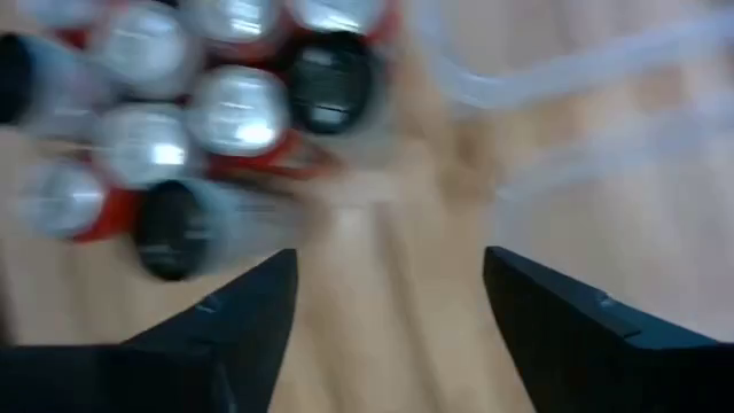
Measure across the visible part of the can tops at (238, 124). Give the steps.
Physical span: about 5.5 cm
Edges: (238, 67), (238, 155)
Span in pixels = 155 - 67 = 88 px
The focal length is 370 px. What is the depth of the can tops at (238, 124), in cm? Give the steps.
Depth = focal length * physical span / span in pixels = 370 * 5.5 / 88 = 23.1 cm
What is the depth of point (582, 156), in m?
0.32
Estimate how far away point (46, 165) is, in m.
0.24
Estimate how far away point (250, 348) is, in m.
0.07
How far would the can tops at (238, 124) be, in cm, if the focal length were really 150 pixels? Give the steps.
Depth = focal length * physical span / span in pixels = 150 * 5.5 / 88 = 9.4 cm
